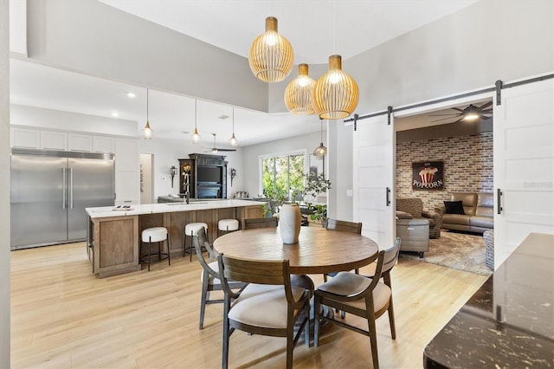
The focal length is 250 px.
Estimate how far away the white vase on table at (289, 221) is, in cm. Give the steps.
Endpoints: (291, 203), (287, 244)
Actual span: about 33.5 cm
Span in the image = sqrt((291 - 287)^2 + (244 - 203)^2) = 41 px
Depth = focal length * actual span / span in the image = 250 * 33.5 / 41 = 204.3 cm
